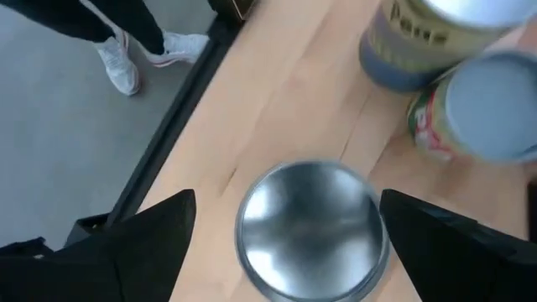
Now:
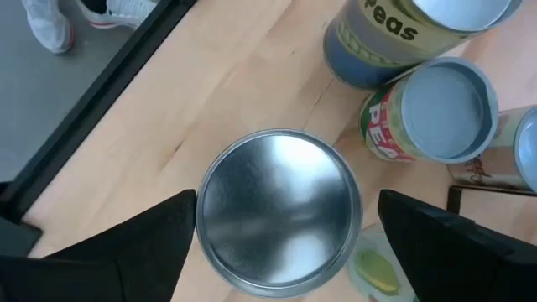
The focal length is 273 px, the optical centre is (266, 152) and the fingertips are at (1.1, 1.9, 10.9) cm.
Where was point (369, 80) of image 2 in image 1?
[411, 82]
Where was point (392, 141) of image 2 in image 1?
[443, 144]
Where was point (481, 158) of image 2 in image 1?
out of view
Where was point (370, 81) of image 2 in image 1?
[413, 83]
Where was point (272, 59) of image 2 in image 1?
[311, 77]
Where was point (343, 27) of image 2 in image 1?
[374, 40]
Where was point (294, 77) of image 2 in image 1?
[334, 91]
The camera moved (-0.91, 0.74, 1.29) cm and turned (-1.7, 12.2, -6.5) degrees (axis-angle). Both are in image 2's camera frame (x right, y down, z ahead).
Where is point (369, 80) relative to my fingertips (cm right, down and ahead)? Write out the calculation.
Same point in image 1: (411, 82)
Lens distortion: small
With the camera's turn undone = (411, 82) rotated by (1.7, -12.2, 6.5) degrees = (351, 92)
Shift in x = 351 - 369 = -18 px
Pixels from centre = 351 - 266 = 85 px
Depth = (focal length * move right - pixels from centre * move ahead) / shift = (273 * (-0.91) - 85 * 1.29) / (-18) = (-248.43 - 109.65) / (-18) = -358.08 / (-18) = 19.9 cm
Right of the camera = (x - centre x) * depth / focal length = (369 - 266) * 19.9 / 273 = 7.5 cm
Down from the camera = (y - centre y) * depth / focal length = (80 - 152) * 19.9 / 273 = -5.2 cm
From the fingertips = (right, down, depth) - fingertips = (7.5, -5.2, 19.9) - (1.1, 1.9, 10.9) = (6.4, -7.1, 9.0) cm
Between the fingers? no
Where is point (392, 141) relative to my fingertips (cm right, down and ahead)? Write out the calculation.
Same point in image 1: (443, 144)
Lens distortion: small
With the camera's turn undone = (443, 144) rotated by (1.7, -12.2, 6.5) degrees = (370, 152)
Shift in x = 370 - 392 = -22 px
Pixels from centre = 370 - 266 = 104 px
Depth = (focal length * move right - pixels from centre * move ahead) / shift = (273 * (-0.91) - 104 * 1.29) / (-22) = (-248.43 - 134.16) / (-22) = -382.59 / (-22) = 17.4 cm
Right of the camera = (x - centre x) * depth / focal length = (392 - 266) * 17.4 / 273 = 8.0 cm
Down from the camera = (y - centre y) * depth / focal length = (141 - 152) * 17.4 / 273 = -0.7 cm
From the fingertips = (right, down, depth) - fingertips = (8.0, -0.7, 17.4) - (1.1, 1.9, 10.9) = (6.9, -2.6, 6.5) cm
Between the fingers? no
